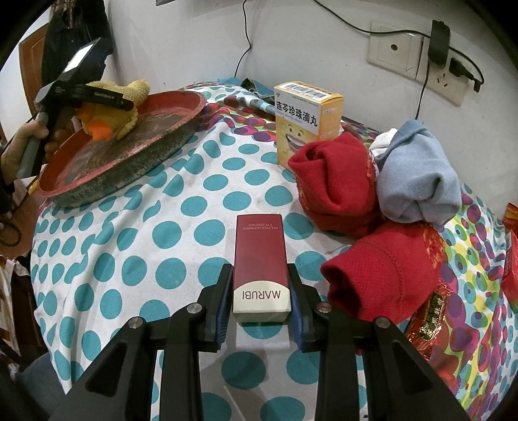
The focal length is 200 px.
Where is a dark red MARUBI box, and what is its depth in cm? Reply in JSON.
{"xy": [261, 288], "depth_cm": 9.6}
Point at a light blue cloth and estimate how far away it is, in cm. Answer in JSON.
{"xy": [418, 186], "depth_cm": 7.7}
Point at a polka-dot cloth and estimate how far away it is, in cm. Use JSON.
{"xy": [141, 250], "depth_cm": 13.9}
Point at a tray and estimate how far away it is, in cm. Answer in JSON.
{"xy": [99, 170], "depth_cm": 15.1}
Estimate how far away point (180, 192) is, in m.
0.179
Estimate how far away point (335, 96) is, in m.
0.120
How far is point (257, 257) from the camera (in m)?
0.106
